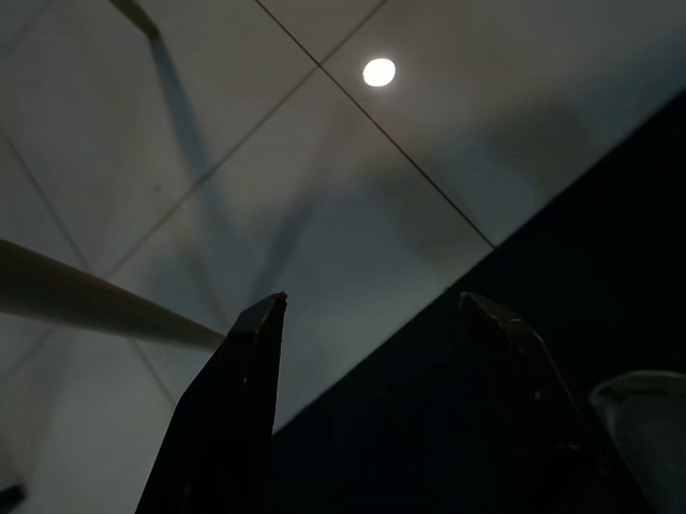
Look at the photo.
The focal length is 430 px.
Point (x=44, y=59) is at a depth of 32 inches.
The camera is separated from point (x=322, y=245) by 25 inches.
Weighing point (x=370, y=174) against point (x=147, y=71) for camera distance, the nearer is point (x=370, y=174).
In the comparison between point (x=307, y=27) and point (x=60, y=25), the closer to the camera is point (x=307, y=27).
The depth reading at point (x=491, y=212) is 23 inches.
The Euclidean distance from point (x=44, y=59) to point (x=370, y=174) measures 27 inches.
